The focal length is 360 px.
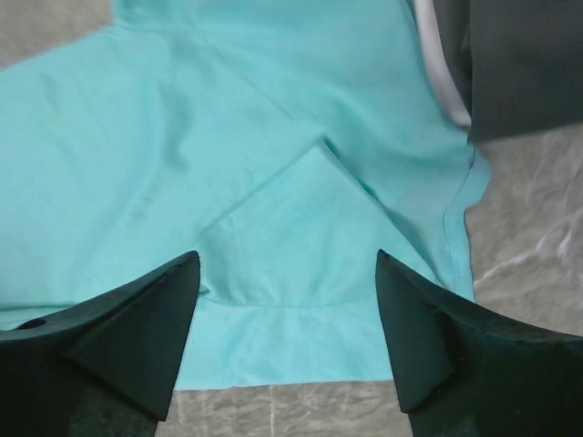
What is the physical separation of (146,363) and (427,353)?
0.246ft

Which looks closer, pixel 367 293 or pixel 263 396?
pixel 367 293

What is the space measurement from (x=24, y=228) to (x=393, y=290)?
357 millimetres

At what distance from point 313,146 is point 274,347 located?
193mm

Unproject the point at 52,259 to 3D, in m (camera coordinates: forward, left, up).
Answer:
(0.338, 0.235, -0.040)

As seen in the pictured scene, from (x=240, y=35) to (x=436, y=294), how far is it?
21.3cm

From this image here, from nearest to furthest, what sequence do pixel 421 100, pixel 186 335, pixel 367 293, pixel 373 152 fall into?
pixel 186 335, pixel 421 100, pixel 373 152, pixel 367 293

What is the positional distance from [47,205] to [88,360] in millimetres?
306

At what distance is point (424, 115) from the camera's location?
0.769ft

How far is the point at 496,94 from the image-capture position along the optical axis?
0.594 ft

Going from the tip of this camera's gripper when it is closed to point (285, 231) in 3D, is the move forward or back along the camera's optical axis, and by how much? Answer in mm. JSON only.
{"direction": "forward", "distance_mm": 138}

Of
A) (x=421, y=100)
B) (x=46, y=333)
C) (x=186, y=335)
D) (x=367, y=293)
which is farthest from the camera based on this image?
(x=367, y=293)

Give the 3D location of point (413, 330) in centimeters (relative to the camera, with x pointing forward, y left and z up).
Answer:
(9.9, -3.2, -3.1)

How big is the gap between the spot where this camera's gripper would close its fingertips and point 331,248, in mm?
141

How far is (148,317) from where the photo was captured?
10.0 cm

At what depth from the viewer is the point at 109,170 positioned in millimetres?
291

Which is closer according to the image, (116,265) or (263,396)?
(116,265)

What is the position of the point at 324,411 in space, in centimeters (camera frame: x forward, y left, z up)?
(35.7, -2.6, -19.5)

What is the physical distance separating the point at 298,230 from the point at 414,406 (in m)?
0.19

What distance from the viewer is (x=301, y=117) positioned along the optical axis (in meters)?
0.25

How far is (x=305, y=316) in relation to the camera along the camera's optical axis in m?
0.32

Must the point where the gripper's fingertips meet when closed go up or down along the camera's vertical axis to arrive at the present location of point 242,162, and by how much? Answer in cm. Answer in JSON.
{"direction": "up", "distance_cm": 5.9}

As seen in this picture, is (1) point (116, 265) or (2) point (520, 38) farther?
(1) point (116, 265)

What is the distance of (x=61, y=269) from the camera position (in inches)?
13.46

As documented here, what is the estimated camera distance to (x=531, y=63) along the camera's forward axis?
0.17m

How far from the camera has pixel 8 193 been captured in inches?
12.50

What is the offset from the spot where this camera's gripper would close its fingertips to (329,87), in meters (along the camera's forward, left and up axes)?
(0.091, -0.026, 0.105)
